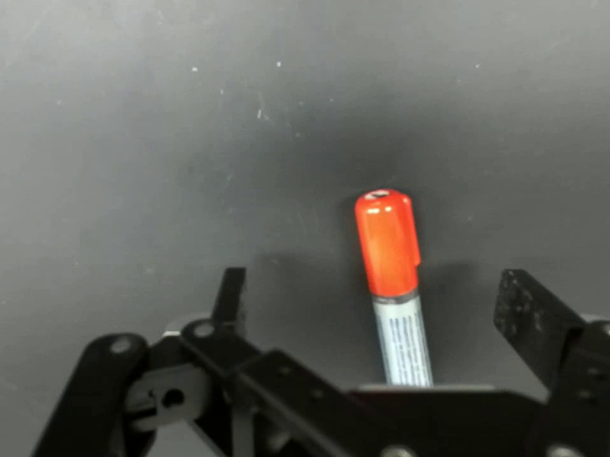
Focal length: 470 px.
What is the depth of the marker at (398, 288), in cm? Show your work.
Physical span ≈ 1.7 cm
Endpoints: (371, 293), (418, 285)
Apparent span = sqrt((418 - 371)^2 + (293 - 285)^2) = 48 px
Distance = focal length * physical span / apparent span = 470 * 1.7 / 48 = 16.6 cm
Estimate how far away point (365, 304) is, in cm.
18.9
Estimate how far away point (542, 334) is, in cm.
13.2
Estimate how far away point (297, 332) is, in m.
0.195
